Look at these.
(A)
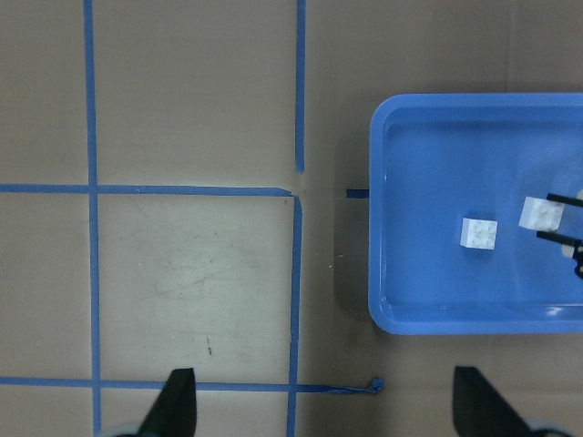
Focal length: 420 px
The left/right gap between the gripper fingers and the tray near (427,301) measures fifteen centimetres to the right.
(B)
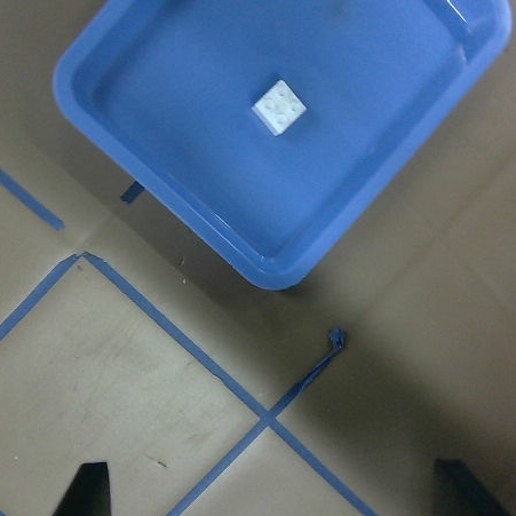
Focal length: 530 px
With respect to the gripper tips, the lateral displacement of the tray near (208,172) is four centimetres to the left.
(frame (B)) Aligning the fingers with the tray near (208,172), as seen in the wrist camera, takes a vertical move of eleven centimetres up.
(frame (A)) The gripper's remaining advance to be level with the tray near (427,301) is thirty-four centimetres.
